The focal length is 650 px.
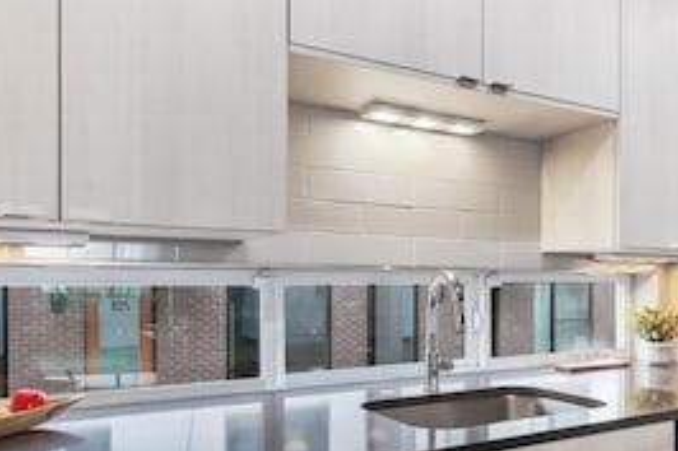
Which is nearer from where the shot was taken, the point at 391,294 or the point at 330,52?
the point at 330,52

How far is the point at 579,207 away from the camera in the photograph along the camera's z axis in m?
2.36

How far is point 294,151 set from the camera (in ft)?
6.70

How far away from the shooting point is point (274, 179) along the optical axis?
1.57 metres

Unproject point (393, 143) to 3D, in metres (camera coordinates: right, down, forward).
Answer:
(0.19, -0.27, 2.22)

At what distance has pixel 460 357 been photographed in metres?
2.36

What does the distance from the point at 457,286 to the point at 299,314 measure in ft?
1.67

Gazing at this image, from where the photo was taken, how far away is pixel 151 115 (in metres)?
1.42

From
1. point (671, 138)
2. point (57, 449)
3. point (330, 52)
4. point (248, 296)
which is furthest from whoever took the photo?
point (671, 138)

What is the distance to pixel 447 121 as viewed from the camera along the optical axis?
2212 mm

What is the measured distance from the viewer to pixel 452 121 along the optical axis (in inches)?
87.4

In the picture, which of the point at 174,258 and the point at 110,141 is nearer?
the point at 110,141

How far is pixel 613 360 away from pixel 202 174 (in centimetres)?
204

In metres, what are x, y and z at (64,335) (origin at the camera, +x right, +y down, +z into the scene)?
(-0.72, 0.29, 1.70)

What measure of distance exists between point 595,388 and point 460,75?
1.15 metres

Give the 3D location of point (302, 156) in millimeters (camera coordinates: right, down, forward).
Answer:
(-112, -206, 2049)

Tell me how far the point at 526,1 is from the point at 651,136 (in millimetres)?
710

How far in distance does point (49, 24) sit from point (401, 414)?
4.54 ft

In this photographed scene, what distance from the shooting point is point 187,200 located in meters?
1.46

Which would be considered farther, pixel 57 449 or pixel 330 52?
pixel 330 52

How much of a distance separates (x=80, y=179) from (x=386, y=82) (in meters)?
0.89

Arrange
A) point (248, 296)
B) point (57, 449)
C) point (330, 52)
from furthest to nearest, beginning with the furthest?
point (248, 296) > point (330, 52) > point (57, 449)

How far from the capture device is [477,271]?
2.39 metres
